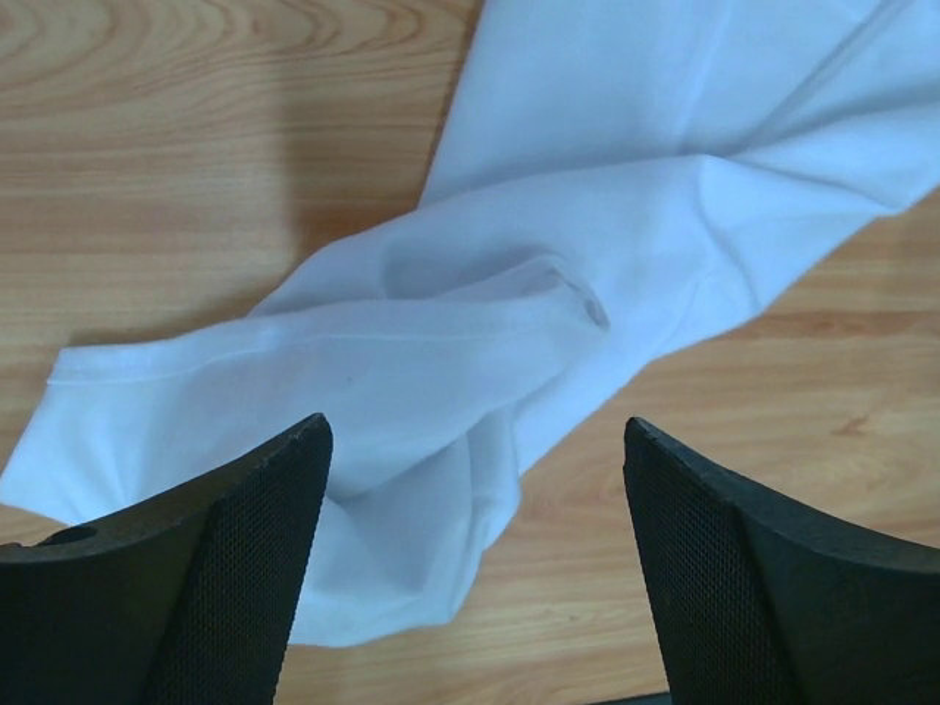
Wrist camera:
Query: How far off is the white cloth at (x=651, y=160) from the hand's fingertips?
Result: 14.0 centimetres
